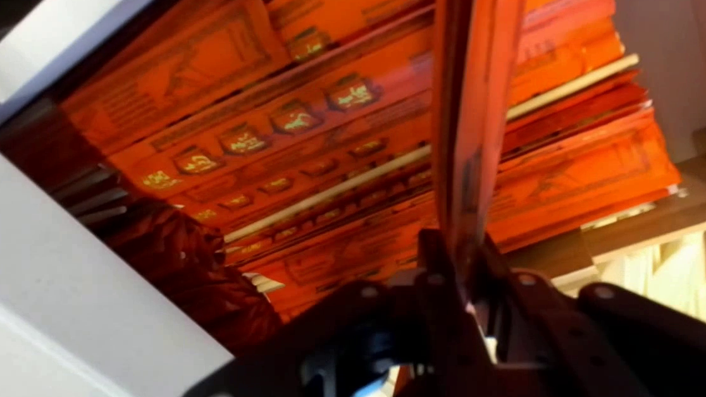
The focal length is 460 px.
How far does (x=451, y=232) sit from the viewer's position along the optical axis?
14.7 cm

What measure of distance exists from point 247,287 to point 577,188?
0.573 ft

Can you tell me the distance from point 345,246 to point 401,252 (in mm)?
30

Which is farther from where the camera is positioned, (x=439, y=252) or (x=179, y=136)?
(x=179, y=136)

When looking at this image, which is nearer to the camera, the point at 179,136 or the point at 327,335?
the point at 327,335

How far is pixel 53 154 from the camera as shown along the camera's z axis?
0.720 ft

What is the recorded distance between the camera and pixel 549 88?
18.5 centimetres

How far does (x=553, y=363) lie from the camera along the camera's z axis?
0.294 feet

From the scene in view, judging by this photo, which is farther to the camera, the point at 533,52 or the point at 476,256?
the point at 533,52

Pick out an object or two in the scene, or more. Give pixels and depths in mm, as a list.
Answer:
- packets (296, 117): 192 mm
- strip (488, 76): 117 mm

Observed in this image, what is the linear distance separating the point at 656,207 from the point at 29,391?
25.2 cm

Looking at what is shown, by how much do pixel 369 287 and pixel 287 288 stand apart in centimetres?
16.2

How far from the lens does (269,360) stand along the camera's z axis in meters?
0.094

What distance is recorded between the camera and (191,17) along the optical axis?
0.570 feet

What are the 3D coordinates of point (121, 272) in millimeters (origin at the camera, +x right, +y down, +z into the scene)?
(-81, 26, 166)

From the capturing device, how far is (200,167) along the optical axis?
218mm

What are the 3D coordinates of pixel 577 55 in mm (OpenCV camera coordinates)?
(85, -54, 175)

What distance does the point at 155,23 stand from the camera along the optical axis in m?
0.178
